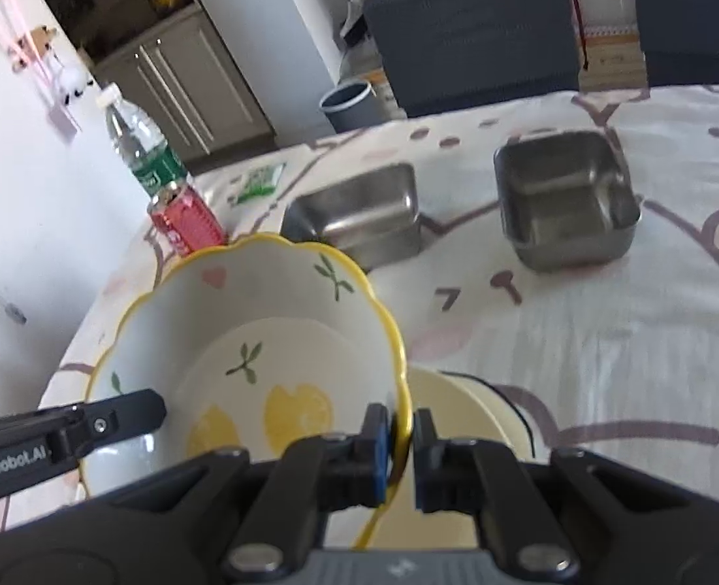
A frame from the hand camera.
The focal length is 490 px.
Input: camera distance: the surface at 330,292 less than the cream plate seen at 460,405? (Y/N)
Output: Y
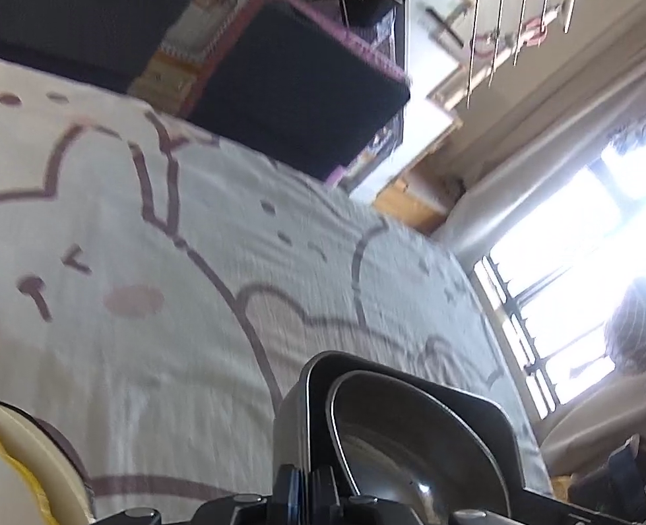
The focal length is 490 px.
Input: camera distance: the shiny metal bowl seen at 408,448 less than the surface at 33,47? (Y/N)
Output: Y
